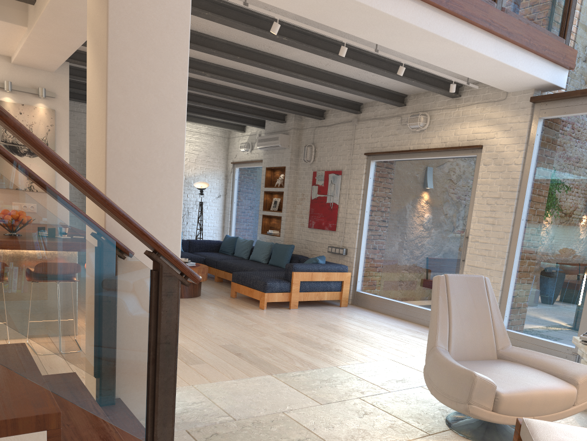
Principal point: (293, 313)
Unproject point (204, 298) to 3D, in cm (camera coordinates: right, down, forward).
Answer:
(-130, -22, 733)

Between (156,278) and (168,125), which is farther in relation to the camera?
(168,125)

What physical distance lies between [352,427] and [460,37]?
3411 mm

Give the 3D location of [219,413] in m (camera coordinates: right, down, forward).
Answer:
(-0.49, 0.66, 3.29)

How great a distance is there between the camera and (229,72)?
630 cm

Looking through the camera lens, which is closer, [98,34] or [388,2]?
[98,34]

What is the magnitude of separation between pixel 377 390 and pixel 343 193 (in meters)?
4.68

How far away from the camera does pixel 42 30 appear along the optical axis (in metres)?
4.50

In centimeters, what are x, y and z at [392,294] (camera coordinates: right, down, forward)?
(145, -28, 730)

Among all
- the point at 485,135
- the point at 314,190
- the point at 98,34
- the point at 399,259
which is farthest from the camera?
the point at 314,190

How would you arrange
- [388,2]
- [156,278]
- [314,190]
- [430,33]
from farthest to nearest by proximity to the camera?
[314,190]
[430,33]
[388,2]
[156,278]

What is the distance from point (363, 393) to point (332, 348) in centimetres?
131

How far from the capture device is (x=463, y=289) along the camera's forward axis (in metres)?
3.67

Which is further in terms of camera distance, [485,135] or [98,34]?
[485,135]

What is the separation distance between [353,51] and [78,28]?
8.59 feet

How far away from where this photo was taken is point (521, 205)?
556cm

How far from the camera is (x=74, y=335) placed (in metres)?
1.86

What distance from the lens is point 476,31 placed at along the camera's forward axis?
14.3 feet

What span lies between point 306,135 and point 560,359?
650 cm

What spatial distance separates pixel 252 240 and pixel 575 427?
7.56 meters

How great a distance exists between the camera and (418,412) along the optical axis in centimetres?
362

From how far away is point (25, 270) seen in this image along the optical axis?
1724 mm

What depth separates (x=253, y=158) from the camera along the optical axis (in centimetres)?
1018
